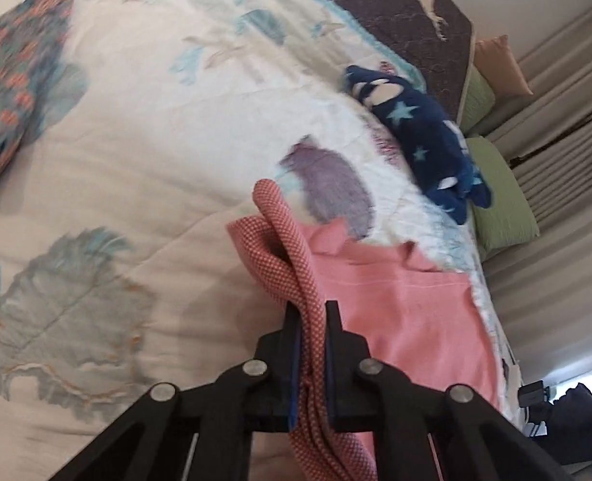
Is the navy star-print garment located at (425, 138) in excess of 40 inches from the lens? No
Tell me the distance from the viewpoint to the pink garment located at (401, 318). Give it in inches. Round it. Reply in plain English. The pink garment located at (401, 318) lies at roughly 9 inches from the camera.
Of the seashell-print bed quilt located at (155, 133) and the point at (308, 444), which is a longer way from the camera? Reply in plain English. Between the seashell-print bed quilt located at (155, 133) and the point at (308, 444), the one lying at greater depth is the seashell-print bed quilt located at (155, 133).
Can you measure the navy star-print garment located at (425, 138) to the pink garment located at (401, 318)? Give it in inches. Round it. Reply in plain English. Going straight from the navy star-print garment located at (425, 138) to the pink garment located at (401, 318) covers 12 inches.
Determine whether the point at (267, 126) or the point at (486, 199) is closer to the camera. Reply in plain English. Between the point at (267, 126) and the point at (486, 199), the one that comes first in depth is the point at (267, 126).
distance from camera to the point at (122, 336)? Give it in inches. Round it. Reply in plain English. The camera is separated from the point at (122, 336) by 5 inches.
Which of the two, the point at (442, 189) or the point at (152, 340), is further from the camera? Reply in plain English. Between the point at (152, 340) and the point at (442, 189), the one that lies farther from the camera is the point at (442, 189).
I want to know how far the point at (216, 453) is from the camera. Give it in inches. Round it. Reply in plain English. The point at (216, 453) lies at roughly 2 inches from the camera.
